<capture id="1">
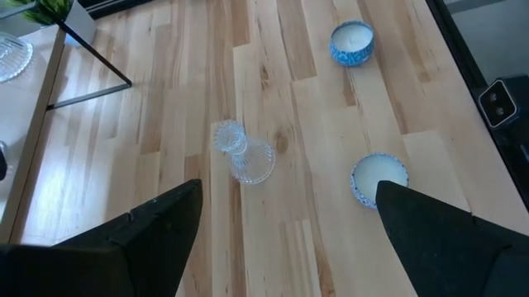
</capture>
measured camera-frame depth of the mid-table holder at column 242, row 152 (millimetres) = 326
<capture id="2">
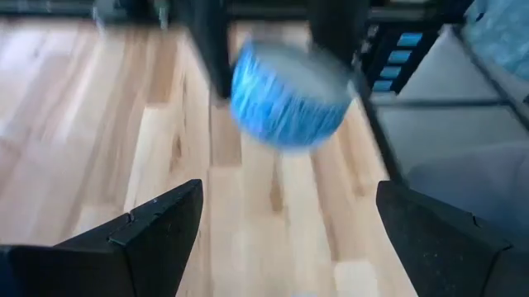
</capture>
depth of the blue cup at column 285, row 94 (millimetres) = 108
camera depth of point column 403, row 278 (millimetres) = 276
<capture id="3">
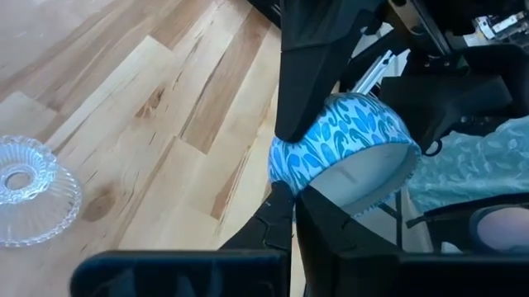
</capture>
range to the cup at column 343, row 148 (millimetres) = 98
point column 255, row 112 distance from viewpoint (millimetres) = 390
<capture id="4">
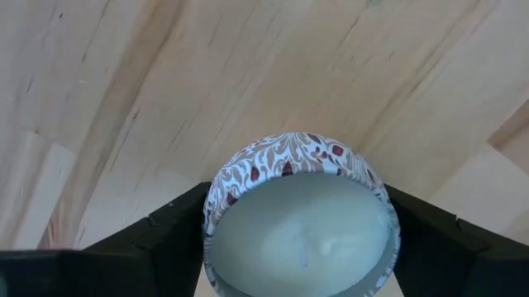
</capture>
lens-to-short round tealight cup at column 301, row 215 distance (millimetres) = 79
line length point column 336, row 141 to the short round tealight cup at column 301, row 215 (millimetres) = 24
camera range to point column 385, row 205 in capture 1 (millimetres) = 101
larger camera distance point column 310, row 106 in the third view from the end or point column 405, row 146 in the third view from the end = point column 405, row 146 in the third view from the end
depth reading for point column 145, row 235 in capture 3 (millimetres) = 250
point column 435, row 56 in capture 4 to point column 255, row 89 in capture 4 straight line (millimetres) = 48
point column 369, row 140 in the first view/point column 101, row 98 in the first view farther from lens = point column 101, row 98 in the first view
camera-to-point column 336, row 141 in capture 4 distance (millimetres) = 74
